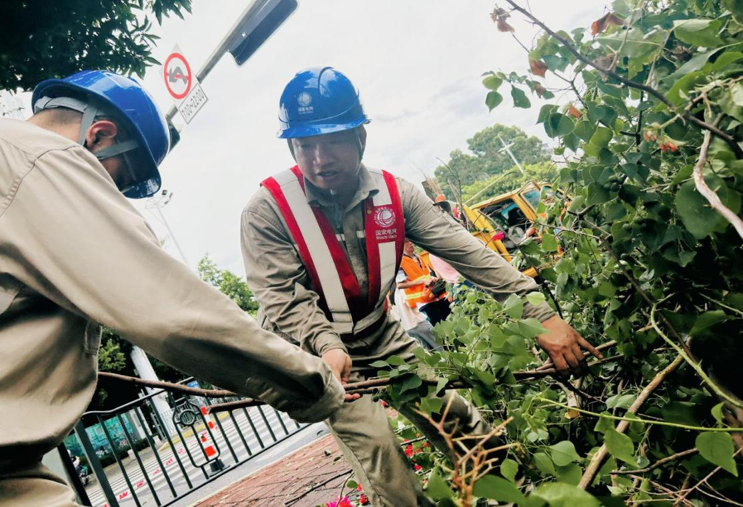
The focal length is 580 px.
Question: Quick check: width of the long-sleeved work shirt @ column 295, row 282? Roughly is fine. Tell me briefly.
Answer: The physical width of the long-sleeved work shirt @ column 295, row 282 comes out to 2 feet.

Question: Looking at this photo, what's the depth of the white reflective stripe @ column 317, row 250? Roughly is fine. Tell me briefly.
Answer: The distance between the lens and the white reflective stripe @ column 317, row 250 is 6 feet.

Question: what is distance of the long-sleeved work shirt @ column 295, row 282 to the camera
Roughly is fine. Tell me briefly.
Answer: The camera is separated from the long-sleeved work shirt @ column 295, row 282 by 6 feet.

